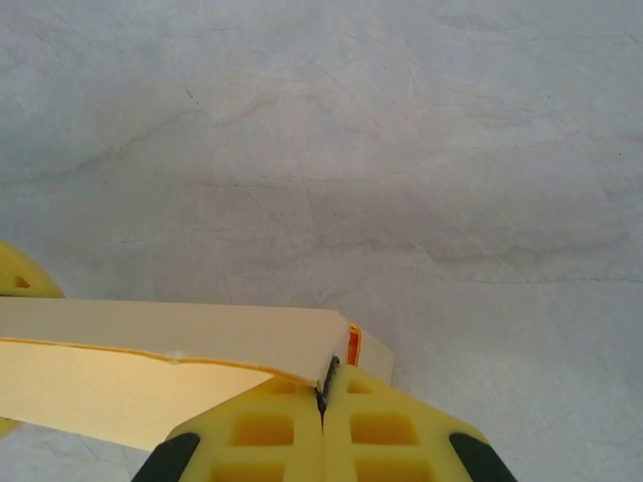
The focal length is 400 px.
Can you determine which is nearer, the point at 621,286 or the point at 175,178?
the point at 621,286

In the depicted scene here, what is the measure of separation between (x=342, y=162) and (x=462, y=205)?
0.245 ft

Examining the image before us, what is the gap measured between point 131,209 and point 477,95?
0.23 m

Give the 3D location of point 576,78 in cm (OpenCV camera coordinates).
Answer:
(14.4, -9.1, 21.6)

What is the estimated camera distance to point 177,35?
0.31m

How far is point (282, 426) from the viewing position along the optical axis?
0.07m

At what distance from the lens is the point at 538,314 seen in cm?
18.9

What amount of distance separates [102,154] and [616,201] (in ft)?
1.07

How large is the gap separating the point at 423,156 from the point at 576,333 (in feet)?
0.39

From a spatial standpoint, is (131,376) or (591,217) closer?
(131,376)

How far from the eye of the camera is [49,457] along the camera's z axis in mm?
235

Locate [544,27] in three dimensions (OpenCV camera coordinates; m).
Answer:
(0.134, -0.127, 0.230)

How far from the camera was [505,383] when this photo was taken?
184 millimetres

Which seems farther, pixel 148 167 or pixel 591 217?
pixel 148 167

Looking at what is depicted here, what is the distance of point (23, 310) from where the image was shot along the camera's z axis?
0.14 meters

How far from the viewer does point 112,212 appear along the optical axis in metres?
0.28

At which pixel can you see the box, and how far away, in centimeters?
[172, 346], 10.5 centimeters

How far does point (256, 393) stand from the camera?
3.01 inches
